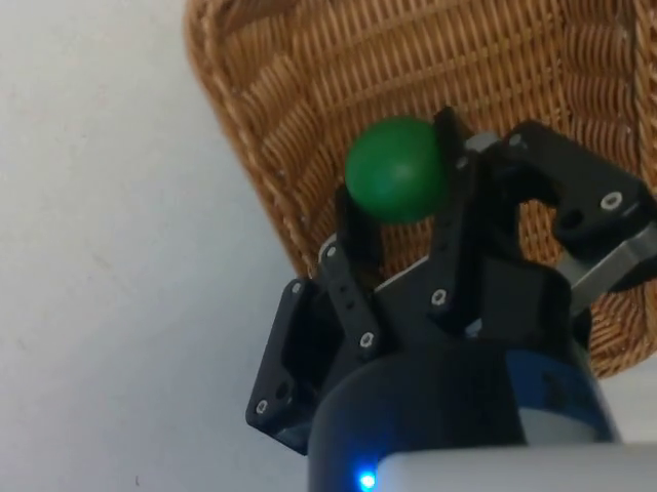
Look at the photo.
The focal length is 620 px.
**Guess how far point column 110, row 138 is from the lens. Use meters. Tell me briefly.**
0.345 meters or so.

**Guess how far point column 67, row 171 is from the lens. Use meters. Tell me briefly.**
0.356 meters or so.

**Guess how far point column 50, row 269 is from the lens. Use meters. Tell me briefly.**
0.397 meters or so.

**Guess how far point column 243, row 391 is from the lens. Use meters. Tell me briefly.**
0.477 meters or so.

